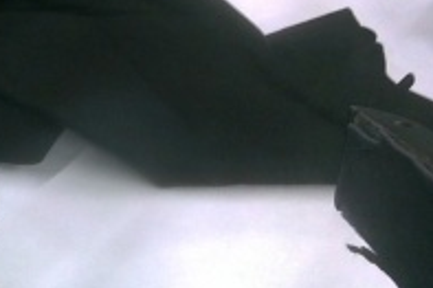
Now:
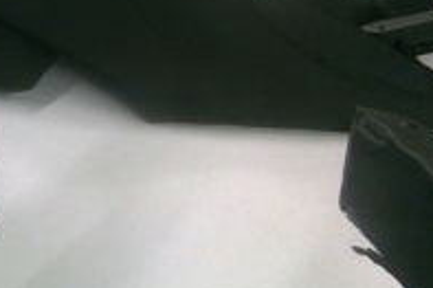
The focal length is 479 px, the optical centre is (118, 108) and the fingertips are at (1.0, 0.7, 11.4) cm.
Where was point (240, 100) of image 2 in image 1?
[249, 157]
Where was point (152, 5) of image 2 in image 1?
[157, 69]
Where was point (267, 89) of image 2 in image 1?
[275, 144]
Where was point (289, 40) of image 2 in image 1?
[297, 96]
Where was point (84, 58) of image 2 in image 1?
[87, 127]
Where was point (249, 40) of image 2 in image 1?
[256, 99]
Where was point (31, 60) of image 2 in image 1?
[38, 134]
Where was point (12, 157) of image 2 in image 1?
[20, 220]
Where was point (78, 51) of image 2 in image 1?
[80, 120]
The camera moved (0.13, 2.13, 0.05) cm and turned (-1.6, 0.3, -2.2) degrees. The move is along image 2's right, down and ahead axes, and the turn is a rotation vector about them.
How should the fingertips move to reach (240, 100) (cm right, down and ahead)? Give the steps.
Match in image 1: (249, 157)
Lens distortion: small
Corrected for the turn = (249, 157) rotated by (1.6, -0.3, 2.2) degrees = (244, 148)
Parallax in y = 148 − 100 = 48 px
Pixels from centre = 148 − 108 = 40 px
Depth = (focal length × move down − pixels from centre × move ahead) / parallax = (479 × 2.13 − 40 × 0.05) / 48 = (1020.27 − 2) / 48 = 1018.27 / 48 = 21.2 cm
Right of the camera = (x − centre x) × depth / focal length = (240 − 118) × 21.2 / 479 = 5.4 cm
Down from the camera = (y − centre y) × depth / focal length = (100 − 108) × 21.2 / 479 = -0.4 cm
From the fingertips = (right, down, depth) − fingertips = (5.4, -0.4, 21.2) − (1.0, 0.7, 11.4) = (4.4, -1.1, 9.8) cm
Between the fingers? no
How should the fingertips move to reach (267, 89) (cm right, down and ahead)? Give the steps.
Match in image 1: (275, 144)
Lens distortion: small
Corrected for the turn = (275, 144) rotated by (1.6, -0.3, 2.2) degrees = (271, 136)
Parallax in y = 136 − 89 = 47 px
Pixels from centre = 136 − 108 = 28 px
Depth = (focal length × move down − pixels from centre × move ahead) / parallax = (479 × 2.13 − 28 × 0.05) / 47 = (1020.27 − 1.4) / 47 = 1018.87 / 47 = 21.7 cm
Right of the camera = (x − centre x) × depth / focal length = (267 − 118) × 21.7 / 479 = 6.8 cm
Down from the camera = (y − centre y) × depth / focal length = (89 − 108) × 21.7 / 479 = -0.9 cm
From the fingertips = (right, down, depth) − fingertips = (6.8, -0.9, 21.7) − (1.0, 0.7, 11.4) = (5.8, -1.6, 10.3) cm
Between the fingers? no
